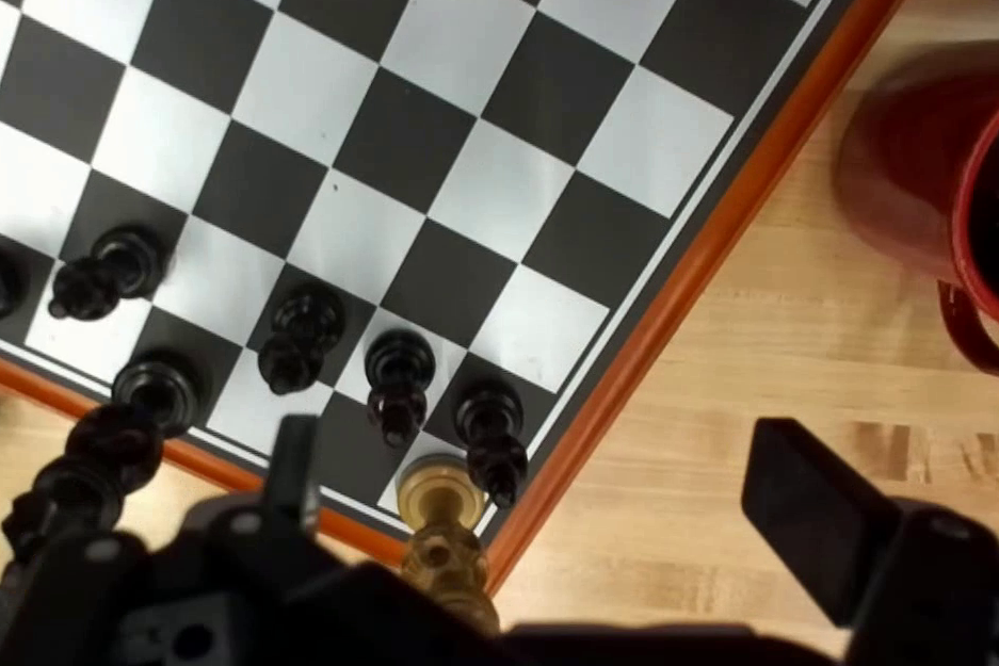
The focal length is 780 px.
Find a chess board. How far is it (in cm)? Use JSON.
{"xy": [483, 147], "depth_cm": 28.1}
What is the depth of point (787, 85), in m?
0.270
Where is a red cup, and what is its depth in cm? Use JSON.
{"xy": [933, 112], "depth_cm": 24.8}
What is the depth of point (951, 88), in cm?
24.7
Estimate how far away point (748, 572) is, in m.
0.362
